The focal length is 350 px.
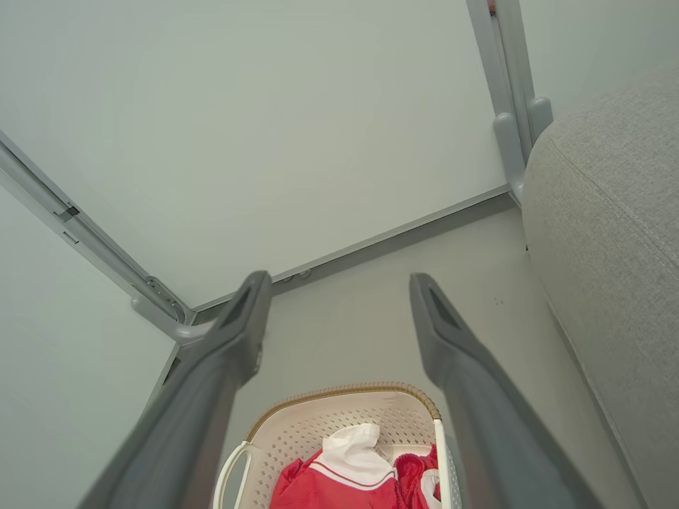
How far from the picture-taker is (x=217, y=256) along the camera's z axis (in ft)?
2.993

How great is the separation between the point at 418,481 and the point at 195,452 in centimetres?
45.8

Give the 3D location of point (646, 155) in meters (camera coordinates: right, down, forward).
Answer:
(0.250, -0.081, 0.283)

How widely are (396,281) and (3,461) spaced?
795mm

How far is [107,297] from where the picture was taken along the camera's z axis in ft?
2.574

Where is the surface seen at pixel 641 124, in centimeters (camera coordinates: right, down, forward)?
(26.6, -11.5, 30.6)

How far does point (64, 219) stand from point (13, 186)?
0.416 feet

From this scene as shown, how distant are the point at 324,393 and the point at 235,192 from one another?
1.664ft

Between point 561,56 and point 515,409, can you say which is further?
point 561,56

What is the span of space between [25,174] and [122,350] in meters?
0.455

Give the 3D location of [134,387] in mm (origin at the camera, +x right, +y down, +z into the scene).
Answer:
(-471, 307, 771)

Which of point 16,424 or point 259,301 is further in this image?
point 16,424

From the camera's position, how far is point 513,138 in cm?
69.8

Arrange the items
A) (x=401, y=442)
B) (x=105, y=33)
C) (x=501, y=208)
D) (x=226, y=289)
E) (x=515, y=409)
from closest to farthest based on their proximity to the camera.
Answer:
(x=515, y=409) < (x=401, y=442) < (x=105, y=33) < (x=501, y=208) < (x=226, y=289)

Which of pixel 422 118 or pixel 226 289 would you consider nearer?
pixel 422 118

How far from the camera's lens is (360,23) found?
1.962 feet

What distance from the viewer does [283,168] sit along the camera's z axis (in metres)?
0.762

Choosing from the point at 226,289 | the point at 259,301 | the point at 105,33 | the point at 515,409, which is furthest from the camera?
the point at 226,289

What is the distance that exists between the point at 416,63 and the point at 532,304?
0.478 meters

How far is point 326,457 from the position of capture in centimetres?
52.4

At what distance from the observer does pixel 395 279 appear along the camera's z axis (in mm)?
826

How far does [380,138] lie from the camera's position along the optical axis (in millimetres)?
718

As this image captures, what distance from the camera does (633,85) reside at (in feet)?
1.159
